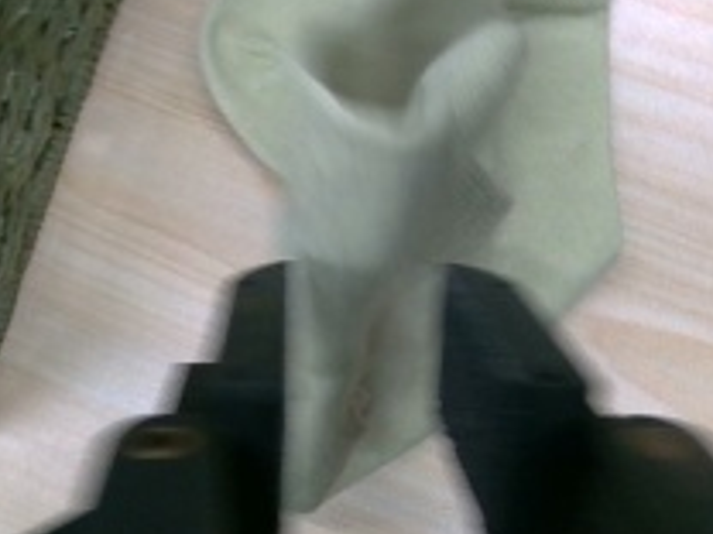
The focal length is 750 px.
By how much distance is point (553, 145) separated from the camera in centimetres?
17.9

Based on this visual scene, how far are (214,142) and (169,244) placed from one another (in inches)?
1.13

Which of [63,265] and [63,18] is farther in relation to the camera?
[63,265]

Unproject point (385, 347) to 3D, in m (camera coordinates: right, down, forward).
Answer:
(0.007, 0.019, 0.180)

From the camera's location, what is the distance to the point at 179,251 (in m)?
0.189

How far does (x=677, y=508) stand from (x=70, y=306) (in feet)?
0.540

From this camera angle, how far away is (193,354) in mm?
190

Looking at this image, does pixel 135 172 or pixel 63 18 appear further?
pixel 135 172

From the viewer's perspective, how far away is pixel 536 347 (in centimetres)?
8.6

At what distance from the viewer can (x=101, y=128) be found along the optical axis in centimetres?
18.8

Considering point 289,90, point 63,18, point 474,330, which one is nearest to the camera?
point 474,330

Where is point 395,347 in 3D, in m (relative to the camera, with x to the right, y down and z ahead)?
(0.009, 0.019, 0.181)

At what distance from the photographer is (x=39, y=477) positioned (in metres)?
0.196

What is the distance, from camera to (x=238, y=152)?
0.610 feet

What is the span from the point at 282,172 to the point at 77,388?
80 millimetres

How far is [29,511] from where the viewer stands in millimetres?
197

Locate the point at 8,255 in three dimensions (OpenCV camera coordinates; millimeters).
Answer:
(-87, -3, 179)

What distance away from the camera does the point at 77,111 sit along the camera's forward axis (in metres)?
0.186

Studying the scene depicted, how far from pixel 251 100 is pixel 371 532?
0.114m

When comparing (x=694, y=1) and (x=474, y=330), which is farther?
(x=694, y=1)

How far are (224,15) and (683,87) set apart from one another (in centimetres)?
11.0

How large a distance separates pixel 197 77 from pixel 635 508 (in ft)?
0.501

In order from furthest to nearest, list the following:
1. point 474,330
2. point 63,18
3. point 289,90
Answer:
point 289,90 > point 63,18 > point 474,330
